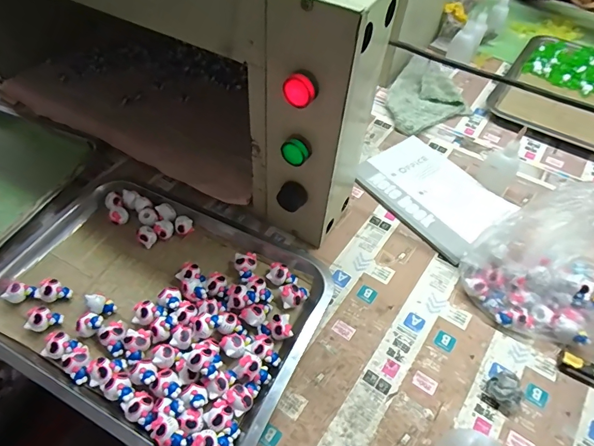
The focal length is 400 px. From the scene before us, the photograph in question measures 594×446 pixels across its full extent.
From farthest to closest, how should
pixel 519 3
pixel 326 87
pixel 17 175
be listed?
pixel 519 3 → pixel 17 175 → pixel 326 87

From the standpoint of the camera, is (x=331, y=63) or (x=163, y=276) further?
(x=163, y=276)

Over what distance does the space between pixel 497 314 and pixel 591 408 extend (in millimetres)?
116

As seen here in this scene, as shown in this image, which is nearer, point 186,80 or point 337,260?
point 337,260

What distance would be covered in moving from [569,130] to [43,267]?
31.16 inches

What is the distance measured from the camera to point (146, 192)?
1.695 ft

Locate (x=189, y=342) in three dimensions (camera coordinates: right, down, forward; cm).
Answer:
(-10.9, 12.1, 39.1)

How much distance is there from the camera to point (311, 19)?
0.31 m

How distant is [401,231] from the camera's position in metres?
0.53

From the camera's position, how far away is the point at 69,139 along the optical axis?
1.999 feet

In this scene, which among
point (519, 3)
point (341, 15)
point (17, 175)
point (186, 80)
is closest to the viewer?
point (341, 15)

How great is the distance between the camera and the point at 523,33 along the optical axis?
859mm

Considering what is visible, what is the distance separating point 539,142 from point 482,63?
8.56 inches

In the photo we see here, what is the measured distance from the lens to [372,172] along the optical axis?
58.1 centimetres

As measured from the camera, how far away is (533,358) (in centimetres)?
42.7

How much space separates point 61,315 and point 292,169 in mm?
292

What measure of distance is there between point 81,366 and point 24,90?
549 mm

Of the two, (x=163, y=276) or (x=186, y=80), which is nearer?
(x=163, y=276)

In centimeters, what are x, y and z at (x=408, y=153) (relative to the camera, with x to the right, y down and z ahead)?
(16.4, -10.1, 61.3)

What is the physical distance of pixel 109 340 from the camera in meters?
0.39

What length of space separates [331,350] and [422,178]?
0.29 m

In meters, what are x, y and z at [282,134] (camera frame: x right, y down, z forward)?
(-0.016, -0.088, 0.408)

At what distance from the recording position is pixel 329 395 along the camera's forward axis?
1.272ft
